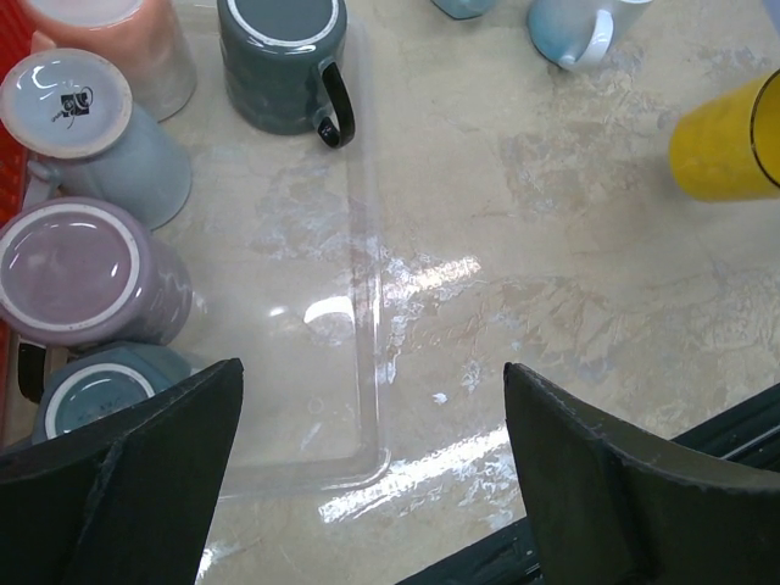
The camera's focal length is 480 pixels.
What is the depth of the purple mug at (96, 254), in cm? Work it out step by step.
True size ≈ 7.8 cm
Edges: (96, 200), (96, 343)
Size in the image = 343 - 200 = 143 px
Distance from the camera = focal length · true size / size in the image = 480 · 7.8 / 143 = 26.2 cm
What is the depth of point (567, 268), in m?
0.41
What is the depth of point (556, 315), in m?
0.40
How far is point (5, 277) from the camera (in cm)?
24.0
